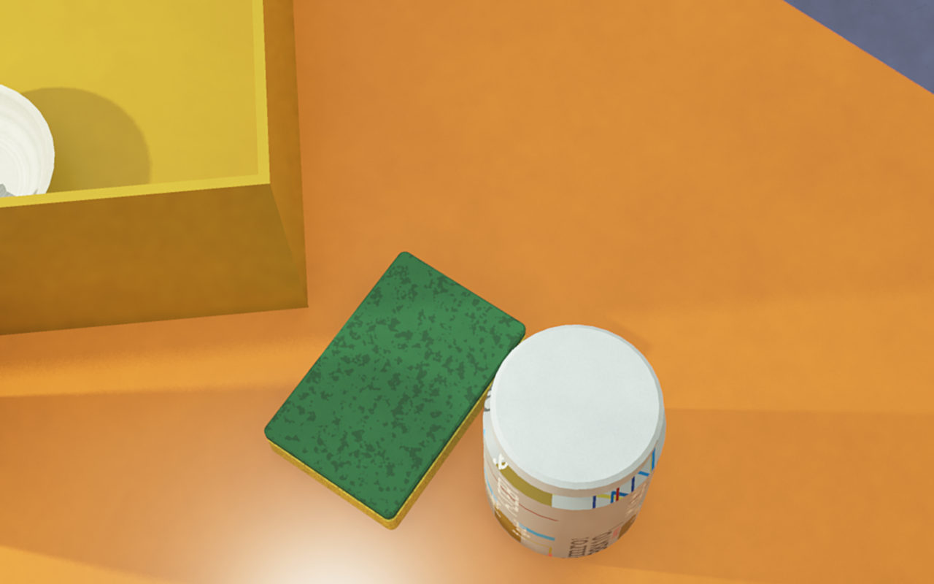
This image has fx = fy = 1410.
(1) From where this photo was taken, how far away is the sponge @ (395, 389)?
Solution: ~60.2 cm
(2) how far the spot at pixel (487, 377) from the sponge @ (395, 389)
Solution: ~4.0 cm
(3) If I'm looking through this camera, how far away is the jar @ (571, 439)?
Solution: ~50.9 cm
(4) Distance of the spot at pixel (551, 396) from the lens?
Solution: ~51.6 cm
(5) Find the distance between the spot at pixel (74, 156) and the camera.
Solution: ~67.4 cm
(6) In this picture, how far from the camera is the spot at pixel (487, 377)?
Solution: ~60.3 cm
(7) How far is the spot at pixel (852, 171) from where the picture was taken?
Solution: ~66.7 cm
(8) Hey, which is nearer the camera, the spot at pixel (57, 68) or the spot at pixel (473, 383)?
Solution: the spot at pixel (473, 383)
